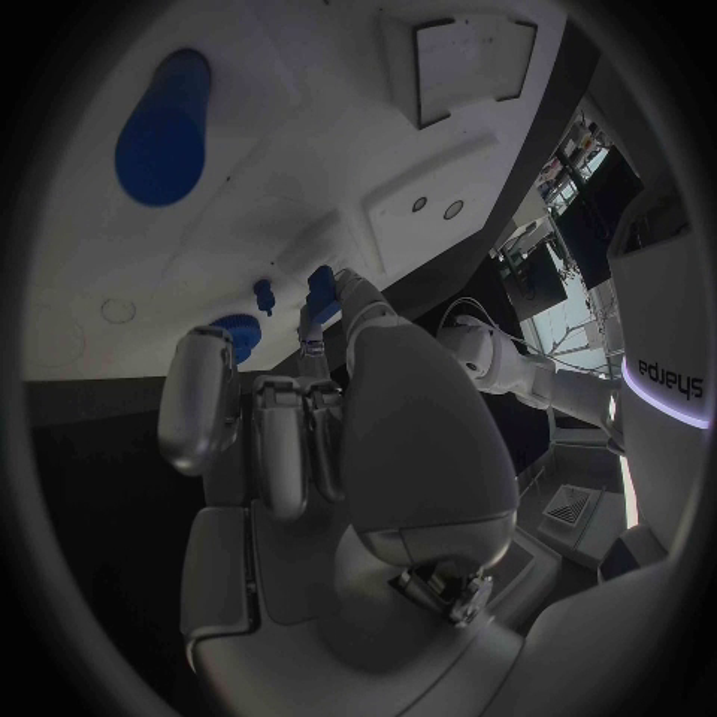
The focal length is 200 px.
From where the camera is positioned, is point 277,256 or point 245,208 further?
point 277,256

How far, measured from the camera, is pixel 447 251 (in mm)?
262

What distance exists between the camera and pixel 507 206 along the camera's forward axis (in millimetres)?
208

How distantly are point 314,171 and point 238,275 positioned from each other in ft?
0.241

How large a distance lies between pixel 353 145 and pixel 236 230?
7.0cm

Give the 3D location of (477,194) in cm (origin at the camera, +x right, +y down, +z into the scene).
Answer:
(11.6, -12.4, 14.5)

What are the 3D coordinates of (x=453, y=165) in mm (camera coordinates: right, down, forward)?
(67, -105, 103)

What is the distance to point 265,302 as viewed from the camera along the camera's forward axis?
135mm

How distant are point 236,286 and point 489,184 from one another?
0.230 m

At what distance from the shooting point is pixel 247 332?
161 millimetres

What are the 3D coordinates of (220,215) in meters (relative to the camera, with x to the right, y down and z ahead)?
(-0.066, -0.055, 0.075)

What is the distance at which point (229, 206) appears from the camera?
7.5 cm

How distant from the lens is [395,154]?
9.3 centimetres

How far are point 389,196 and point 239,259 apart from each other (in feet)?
0.328

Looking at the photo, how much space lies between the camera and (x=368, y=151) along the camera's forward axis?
8.6 centimetres

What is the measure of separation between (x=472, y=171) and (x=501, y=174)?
57 mm

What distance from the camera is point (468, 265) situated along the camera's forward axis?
0.374 metres

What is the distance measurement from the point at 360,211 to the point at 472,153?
0.089 metres

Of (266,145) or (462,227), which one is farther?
(462,227)

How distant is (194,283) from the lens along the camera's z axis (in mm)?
97

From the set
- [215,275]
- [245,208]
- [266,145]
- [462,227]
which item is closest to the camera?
[266,145]

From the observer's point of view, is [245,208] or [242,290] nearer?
[245,208]

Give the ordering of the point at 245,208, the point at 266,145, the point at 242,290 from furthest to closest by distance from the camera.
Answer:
1. the point at 242,290
2. the point at 245,208
3. the point at 266,145
